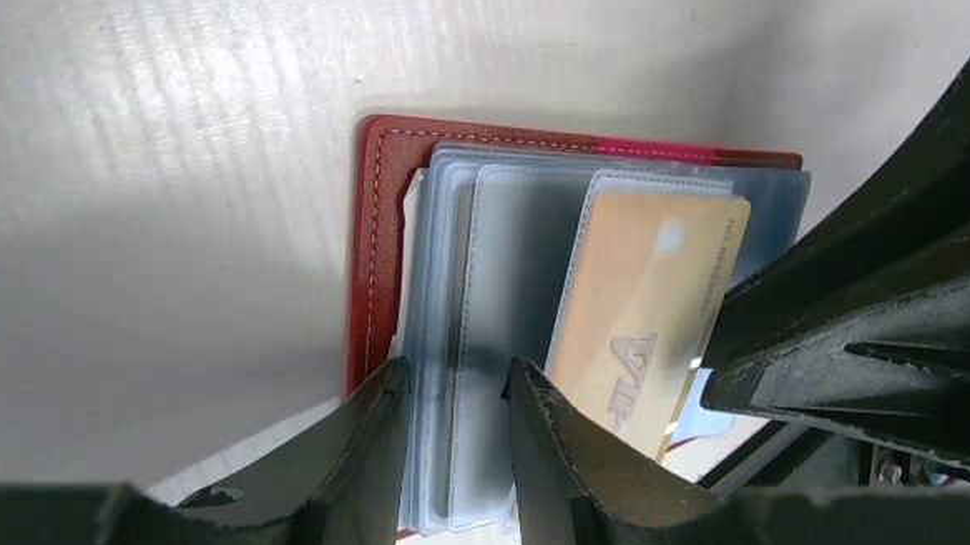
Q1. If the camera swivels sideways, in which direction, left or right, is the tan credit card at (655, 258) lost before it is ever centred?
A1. left

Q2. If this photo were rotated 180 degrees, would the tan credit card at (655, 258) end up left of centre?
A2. yes

